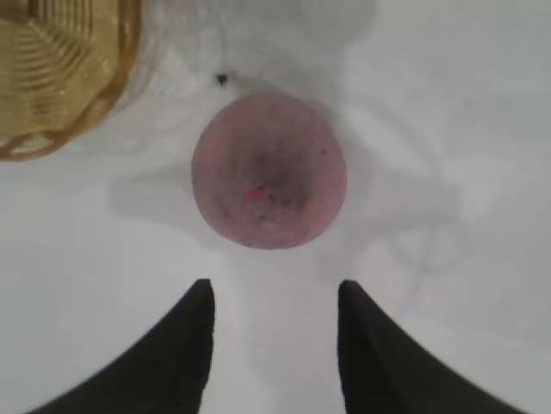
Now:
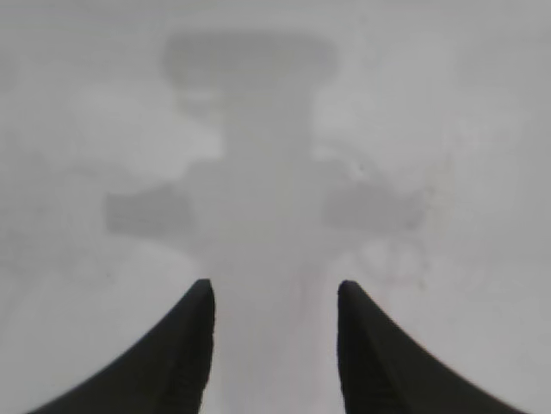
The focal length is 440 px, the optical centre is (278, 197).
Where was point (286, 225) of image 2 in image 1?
out of view
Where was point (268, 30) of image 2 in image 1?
out of view
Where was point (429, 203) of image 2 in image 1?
out of view
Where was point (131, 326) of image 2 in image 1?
[453, 174]
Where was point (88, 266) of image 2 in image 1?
[449, 83]
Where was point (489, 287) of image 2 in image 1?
out of view
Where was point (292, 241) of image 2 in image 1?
out of view
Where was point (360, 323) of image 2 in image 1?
on the gripper
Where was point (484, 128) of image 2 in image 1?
out of view
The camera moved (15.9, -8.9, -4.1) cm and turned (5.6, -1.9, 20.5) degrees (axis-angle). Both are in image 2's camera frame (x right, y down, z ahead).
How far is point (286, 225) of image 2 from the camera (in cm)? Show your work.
In image 1: out of view, so can't triangulate
Depth by eye: about 23.2 cm
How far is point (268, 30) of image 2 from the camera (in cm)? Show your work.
In image 1: out of view, so can't triangulate
Depth by eye: about 21.4 cm
